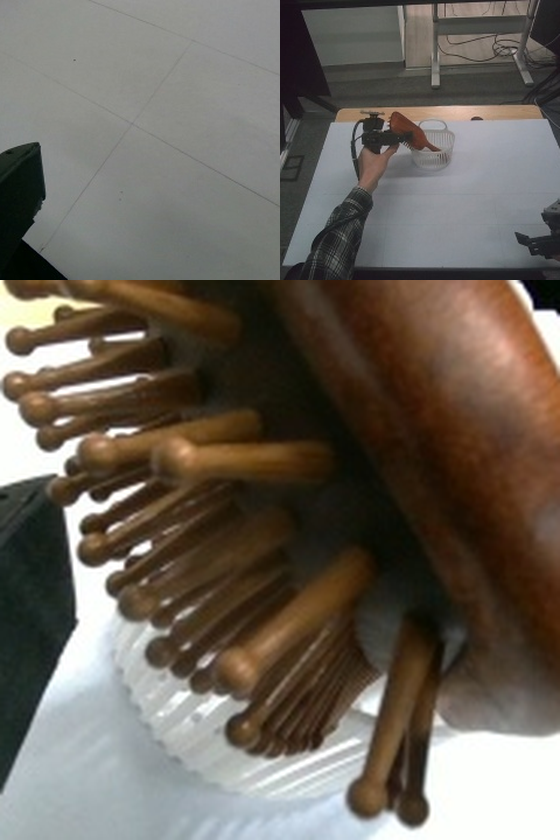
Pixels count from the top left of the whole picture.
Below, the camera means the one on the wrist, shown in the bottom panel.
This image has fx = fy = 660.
Measured from the camera, point (65, 744) is nineteen centimetres away.
The 3D distance between point (110, 735) and point (437, 786) comes to thirteen centimetres.
Point (119, 692) sits twenty-one centimetres from the camera.
Of point (91, 814) and point (437, 786), the camera is closer to point (91, 814).
The scene depth at point (110, 735) is twenty centimetres.
Point (180, 802) has a depth from the camera of twenty centimetres.
